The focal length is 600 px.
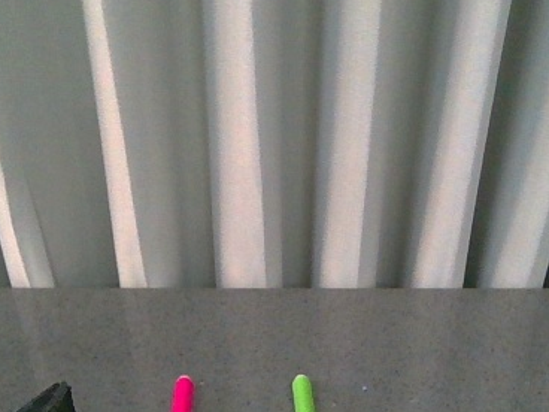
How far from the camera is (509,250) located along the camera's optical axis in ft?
2.13

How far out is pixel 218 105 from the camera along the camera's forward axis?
0.58m

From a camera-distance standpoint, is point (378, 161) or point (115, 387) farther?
point (378, 161)

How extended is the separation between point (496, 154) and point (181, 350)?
37.8 cm

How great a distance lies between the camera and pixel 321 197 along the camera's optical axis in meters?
0.64

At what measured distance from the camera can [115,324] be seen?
59.8 cm

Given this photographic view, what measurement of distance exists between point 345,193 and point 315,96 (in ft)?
0.34

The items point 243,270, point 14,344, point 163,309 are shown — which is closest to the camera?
point 14,344

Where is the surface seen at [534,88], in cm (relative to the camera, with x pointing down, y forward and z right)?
(-11.0, 57.9, 24.6)

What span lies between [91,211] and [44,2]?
219 mm

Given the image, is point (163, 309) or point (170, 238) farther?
point (170, 238)

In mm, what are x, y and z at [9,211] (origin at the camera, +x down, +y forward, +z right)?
(6, 617, -277)

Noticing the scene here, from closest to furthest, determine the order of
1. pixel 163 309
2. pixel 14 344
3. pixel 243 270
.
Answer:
pixel 14 344, pixel 163 309, pixel 243 270

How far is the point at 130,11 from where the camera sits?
54.9cm

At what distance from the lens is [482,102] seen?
56.3 cm

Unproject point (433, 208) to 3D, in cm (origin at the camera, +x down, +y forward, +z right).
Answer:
(0.3, 62.9, 16.6)

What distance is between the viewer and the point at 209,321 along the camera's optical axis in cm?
60.6

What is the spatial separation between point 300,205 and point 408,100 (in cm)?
15.6

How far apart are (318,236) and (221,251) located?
0.11 meters

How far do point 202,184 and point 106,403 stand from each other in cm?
26.4

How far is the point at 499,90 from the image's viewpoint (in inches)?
23.89

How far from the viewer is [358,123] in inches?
22.78

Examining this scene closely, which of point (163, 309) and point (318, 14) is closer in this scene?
point (318, 14)
